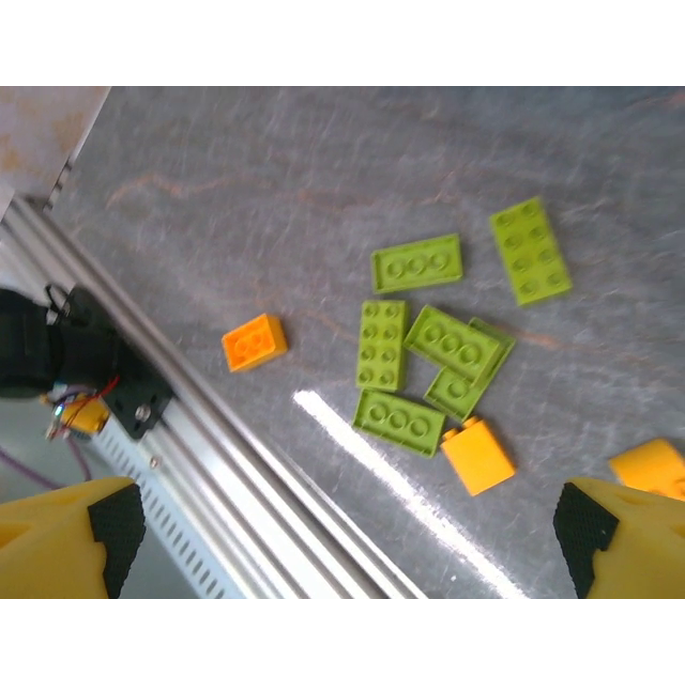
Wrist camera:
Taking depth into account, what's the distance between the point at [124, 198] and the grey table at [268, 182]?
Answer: 0.200 m
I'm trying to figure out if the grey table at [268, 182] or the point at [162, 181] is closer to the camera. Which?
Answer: The grey table at [268, 182]
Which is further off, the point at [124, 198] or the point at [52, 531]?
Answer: The point at [124, 198]
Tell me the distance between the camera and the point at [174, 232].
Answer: 0.430 m
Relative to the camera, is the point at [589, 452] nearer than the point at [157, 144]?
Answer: Yes
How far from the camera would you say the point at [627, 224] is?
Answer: 0.259 m
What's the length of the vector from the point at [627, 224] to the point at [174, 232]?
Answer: 0.394 m
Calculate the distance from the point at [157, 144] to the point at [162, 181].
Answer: 0.047 m
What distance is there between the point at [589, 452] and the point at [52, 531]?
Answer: 0.276 m
